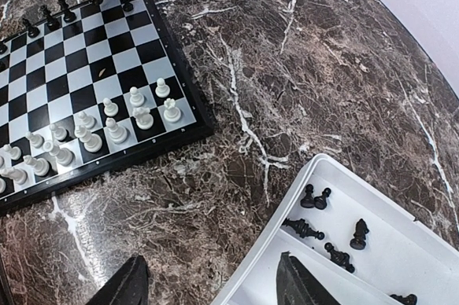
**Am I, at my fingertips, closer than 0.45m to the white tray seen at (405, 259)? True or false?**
True

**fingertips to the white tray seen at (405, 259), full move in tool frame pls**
Right 0.221m; down 0.143m; forward 0.085m

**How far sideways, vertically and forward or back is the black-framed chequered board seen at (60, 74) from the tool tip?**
Left 0.194m; up 0.026m; forward 0.243m

